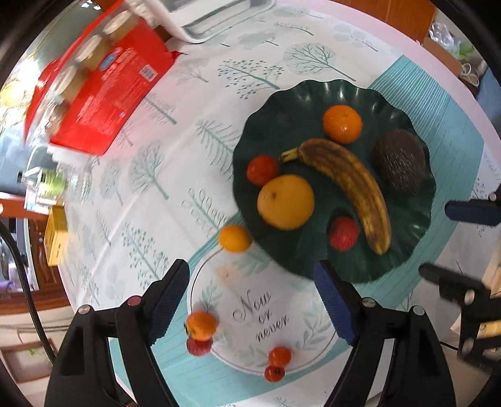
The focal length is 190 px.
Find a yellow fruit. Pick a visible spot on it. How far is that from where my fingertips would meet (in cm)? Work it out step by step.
Where the fingertips would meet: at (249, 262), depth: about 13.1 cm
Yellow fruit: at (286, 201), depth: about 16.5 cm
Forward = object depth - fingertip depth = 16.5 - 13.1 = 3.4 cm
Right of the fingertips: about 3.2 cm
Down from the fingertips: about -4.4 cm
Distance = sqrt(forward^2 + right^2 + down^2) = sqrt(3.4^2 + 3.2^2 + (-4.4)^2) = 6.4 cm
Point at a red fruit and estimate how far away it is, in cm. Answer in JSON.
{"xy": [343, 234], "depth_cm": 16.8}
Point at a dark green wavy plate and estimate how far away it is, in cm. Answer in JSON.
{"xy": [289, 119], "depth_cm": 21.1}
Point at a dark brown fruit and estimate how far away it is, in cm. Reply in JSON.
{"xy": [399, 161], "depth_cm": 13.6}
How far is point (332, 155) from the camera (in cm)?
16.8
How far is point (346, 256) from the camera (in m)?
0.179
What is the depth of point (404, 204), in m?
0.166
